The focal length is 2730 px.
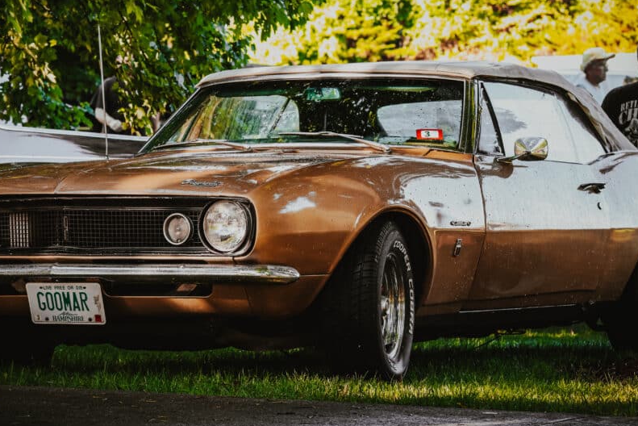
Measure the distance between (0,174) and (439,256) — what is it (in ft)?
6.59

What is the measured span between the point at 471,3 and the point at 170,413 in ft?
149

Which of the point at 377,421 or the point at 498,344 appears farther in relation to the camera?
the point at 498,344

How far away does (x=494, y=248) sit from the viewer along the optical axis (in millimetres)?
13025

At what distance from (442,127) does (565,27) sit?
44.4m

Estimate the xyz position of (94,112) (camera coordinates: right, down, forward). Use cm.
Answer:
(-217, -97, 2641)

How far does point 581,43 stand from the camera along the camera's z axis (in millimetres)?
62708

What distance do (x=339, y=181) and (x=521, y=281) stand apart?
2.46 meters

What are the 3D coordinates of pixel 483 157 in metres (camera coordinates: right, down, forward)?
(0.80, -0.27, 13.25)

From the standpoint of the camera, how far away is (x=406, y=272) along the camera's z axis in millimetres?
12030

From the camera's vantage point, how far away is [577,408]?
1084 centimetres

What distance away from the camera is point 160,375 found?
1247cm

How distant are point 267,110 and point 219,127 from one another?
0.31 meters

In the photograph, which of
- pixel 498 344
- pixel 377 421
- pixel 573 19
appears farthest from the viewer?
pixel 573 19

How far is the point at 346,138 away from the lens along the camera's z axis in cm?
1292

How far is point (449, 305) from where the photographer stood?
12877 mm

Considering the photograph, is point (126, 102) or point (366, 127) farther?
point (126, 102)

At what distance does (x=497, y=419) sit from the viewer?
1006cm

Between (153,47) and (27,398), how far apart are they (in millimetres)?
15092

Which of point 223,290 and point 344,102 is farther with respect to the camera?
point 344,102

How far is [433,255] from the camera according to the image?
12255 millimetres

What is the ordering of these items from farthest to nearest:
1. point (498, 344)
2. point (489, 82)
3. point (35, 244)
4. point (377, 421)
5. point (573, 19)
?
1. point (573, 19)
2. point (498, 344)
3. point (489, 82)
4. point (35, 244)
5. point (377, 421)

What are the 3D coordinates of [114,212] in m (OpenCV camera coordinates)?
(-0.86, 0.00, 11.43)
